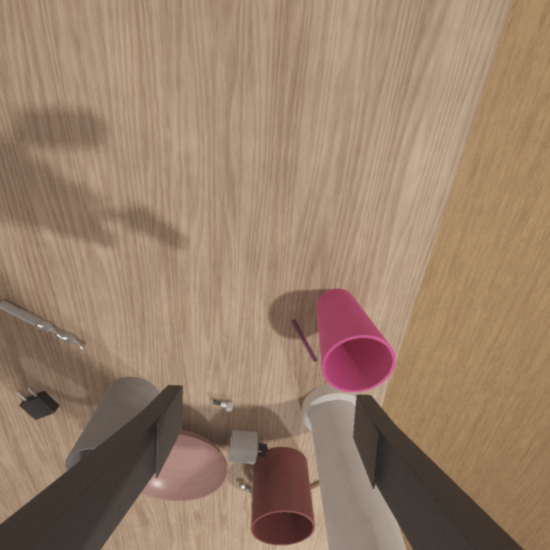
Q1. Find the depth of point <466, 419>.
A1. It's roughly 170.4 cm from the lens.

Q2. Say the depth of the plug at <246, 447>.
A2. Looks like 44.8 cm.

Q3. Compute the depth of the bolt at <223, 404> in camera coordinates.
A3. Close to 43.9 cm.

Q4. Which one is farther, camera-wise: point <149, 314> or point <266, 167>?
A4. My answer is point <149, 314>.

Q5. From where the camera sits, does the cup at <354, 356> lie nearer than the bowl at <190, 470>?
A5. yes

